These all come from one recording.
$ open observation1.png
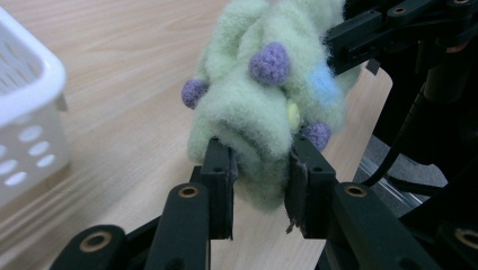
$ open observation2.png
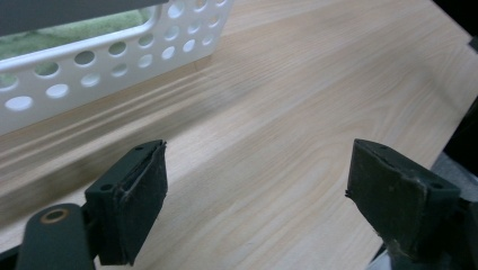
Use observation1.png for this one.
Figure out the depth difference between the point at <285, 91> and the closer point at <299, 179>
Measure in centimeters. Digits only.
2.1
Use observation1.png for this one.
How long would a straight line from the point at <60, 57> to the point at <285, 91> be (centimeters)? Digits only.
19.9
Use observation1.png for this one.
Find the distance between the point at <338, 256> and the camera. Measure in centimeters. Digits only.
6.4
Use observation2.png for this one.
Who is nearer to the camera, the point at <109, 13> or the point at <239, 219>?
point at <109, 13>
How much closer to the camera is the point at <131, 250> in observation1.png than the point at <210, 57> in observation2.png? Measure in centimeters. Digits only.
11.9
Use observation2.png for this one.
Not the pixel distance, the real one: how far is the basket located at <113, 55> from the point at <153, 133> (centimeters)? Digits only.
4.5
